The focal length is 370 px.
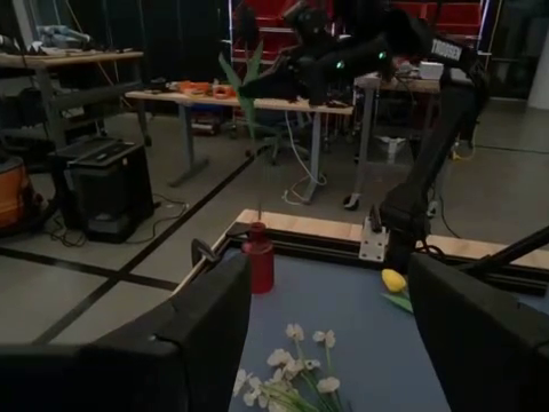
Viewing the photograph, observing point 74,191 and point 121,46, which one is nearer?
point 74,191

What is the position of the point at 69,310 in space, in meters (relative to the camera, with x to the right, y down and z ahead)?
(-1.006, 0.515, 1.885)

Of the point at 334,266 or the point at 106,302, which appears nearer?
the point at 334,266

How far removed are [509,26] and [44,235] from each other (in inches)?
251.91

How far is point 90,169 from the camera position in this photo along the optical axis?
227.9 cm

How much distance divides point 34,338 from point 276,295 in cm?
156.0

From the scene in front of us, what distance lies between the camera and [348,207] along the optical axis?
2.854 meters

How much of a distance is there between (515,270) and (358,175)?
227.0 centimetres

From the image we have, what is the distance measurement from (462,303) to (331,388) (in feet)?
1.476

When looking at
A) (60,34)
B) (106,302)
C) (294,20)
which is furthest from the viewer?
(60,34)

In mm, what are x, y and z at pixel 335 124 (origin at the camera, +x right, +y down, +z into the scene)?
(732, -970, 4364)

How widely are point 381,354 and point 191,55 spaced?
4436 millimetres

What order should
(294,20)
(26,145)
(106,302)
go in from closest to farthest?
(294,20) < (106,302) < (26,145)

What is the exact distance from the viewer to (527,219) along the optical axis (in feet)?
8.625

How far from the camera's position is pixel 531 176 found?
11.136 ft

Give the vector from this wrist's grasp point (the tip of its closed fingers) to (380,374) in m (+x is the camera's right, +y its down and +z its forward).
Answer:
(0.134, 0.222, 0.409)

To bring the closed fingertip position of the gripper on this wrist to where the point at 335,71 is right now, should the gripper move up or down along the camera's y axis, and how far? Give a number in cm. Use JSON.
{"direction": "up", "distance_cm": 19.6}

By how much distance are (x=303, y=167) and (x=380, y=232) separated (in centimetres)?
272.4

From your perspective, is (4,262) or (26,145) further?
(26,145)

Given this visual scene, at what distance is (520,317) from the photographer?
6.5 centimetres

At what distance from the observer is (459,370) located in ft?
0.254

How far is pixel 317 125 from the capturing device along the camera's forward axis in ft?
9.570

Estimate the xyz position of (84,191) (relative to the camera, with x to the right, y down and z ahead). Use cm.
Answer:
(-117.3, -8.9, 237.7)

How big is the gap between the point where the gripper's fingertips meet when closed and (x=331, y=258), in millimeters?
679

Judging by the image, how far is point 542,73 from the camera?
5217 millimetres

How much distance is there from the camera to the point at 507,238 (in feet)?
7.862

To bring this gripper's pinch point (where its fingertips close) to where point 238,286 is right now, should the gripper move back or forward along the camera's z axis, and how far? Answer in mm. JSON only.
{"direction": "back", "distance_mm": 22}
